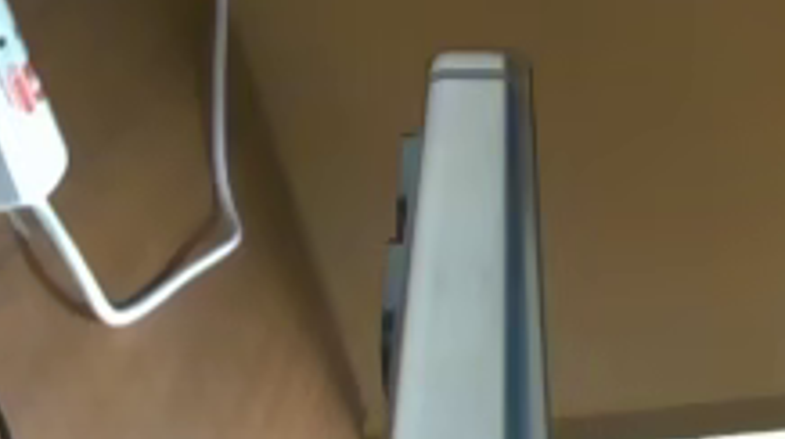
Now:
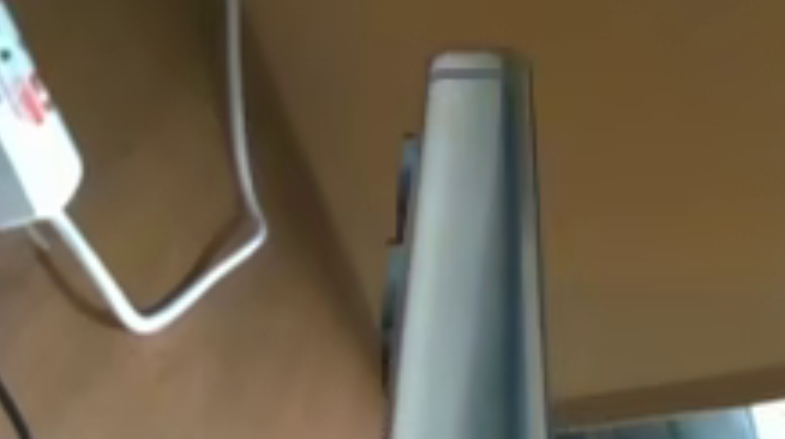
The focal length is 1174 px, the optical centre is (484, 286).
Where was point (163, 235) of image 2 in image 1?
[141, 231]
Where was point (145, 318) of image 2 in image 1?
[118, 311]
